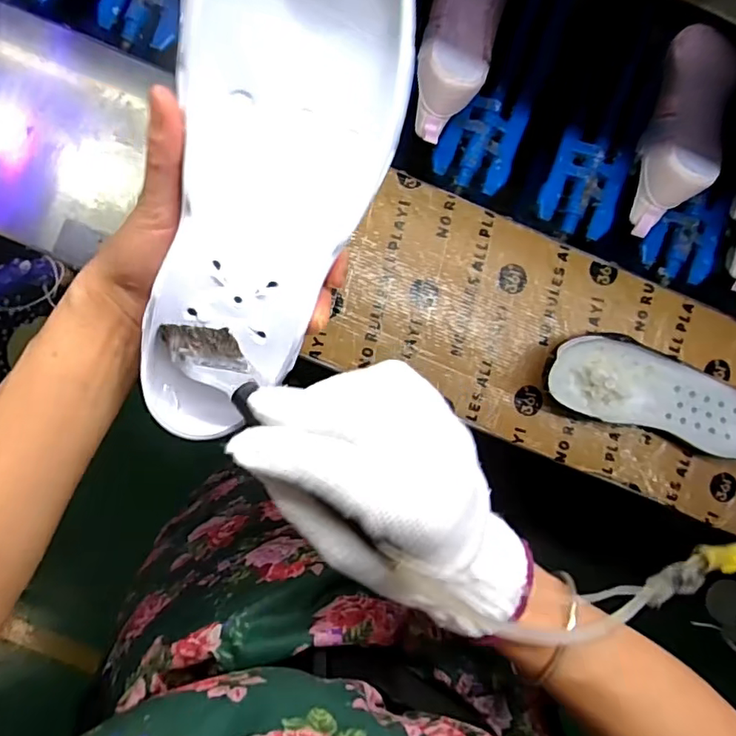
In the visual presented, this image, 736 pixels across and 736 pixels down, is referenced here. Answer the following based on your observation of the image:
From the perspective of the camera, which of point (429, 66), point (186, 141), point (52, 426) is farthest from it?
point (429, 66)

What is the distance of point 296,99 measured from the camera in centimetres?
23.9

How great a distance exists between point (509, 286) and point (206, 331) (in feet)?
1.36

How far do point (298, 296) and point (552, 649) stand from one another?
0.716ft

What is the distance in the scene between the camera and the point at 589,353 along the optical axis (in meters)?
0.59

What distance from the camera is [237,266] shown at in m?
0.27

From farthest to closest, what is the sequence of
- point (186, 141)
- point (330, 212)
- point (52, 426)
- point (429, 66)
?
point (429, 66)
point (52, 426)
point (330, 212)
point (186, 141)

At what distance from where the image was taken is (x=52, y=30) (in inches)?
22.78

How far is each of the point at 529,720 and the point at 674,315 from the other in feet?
1.53

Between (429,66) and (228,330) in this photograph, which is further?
(429,66)

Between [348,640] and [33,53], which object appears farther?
[33,53]

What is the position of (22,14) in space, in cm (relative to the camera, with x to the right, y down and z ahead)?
(-37.1, -38.0, 57.2)

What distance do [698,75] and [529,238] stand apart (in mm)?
249

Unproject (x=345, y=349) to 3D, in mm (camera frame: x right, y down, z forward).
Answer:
(-25, -21, 602)

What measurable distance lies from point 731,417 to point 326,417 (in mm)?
547

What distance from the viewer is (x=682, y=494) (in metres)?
0.62

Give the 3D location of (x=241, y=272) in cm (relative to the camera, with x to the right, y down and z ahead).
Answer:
(-6.4, -4.8, 27.2)

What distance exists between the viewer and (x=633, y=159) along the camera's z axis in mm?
633

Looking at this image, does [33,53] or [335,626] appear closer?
[335,626]

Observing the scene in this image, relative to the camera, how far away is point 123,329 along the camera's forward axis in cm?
29.2

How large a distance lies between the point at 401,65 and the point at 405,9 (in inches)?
0.77

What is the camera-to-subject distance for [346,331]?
0.60 metres

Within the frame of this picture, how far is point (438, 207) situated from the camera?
0.60 metres
